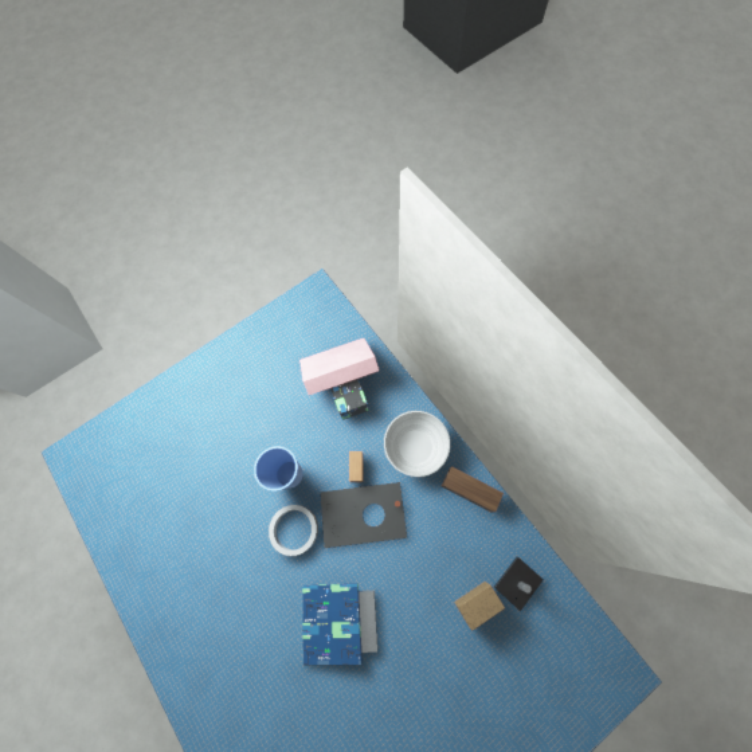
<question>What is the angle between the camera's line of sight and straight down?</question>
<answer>19°.</answer>
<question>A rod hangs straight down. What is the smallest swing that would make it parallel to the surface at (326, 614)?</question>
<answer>79°.</answer>
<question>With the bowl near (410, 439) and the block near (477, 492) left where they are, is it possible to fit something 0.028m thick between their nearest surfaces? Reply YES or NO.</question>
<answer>NO.</answer>
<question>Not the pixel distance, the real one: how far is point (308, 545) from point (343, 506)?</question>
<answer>0.099m.</answer>
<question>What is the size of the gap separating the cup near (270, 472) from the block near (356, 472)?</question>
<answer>0.097m.</answer>
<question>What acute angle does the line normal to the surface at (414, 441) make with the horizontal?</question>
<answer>90°.</answer>
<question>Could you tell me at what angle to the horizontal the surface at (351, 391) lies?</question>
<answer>0°.</answer>
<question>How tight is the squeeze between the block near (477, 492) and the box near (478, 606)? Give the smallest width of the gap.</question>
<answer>0.127m.</answer>
